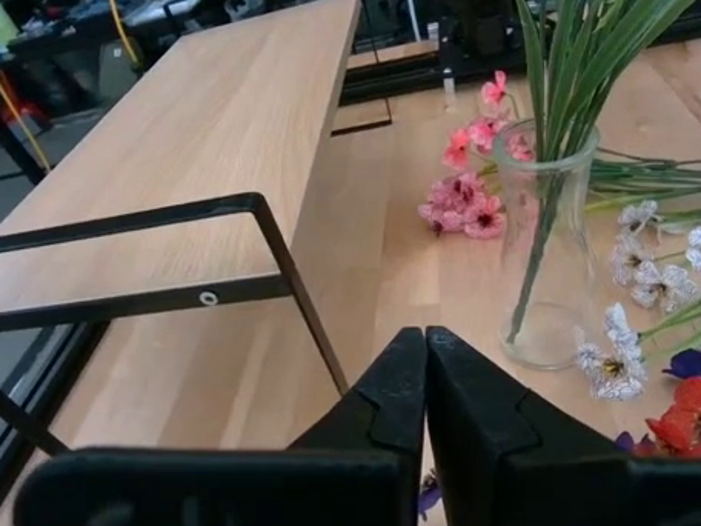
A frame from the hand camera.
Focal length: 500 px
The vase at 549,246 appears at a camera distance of 0.248 m.
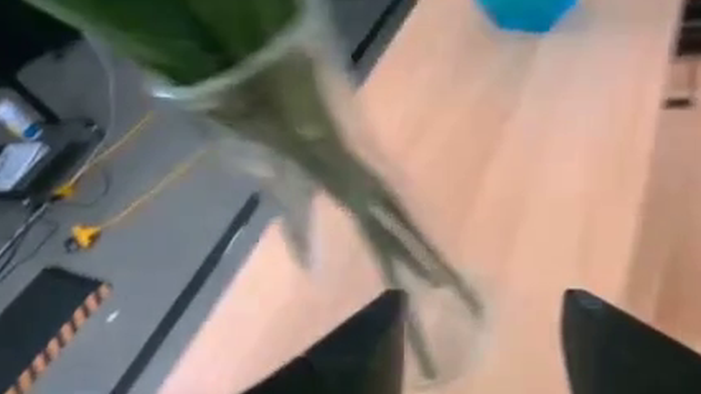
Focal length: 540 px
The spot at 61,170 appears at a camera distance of 3.102 m.
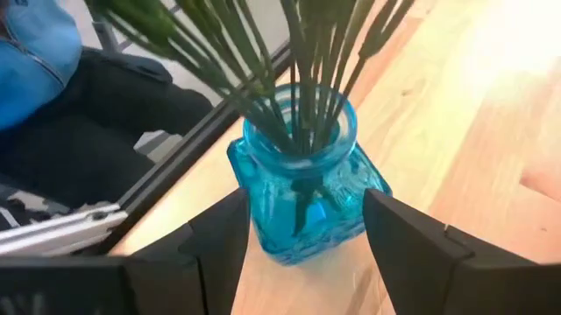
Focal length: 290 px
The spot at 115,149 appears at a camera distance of 0.602 m.
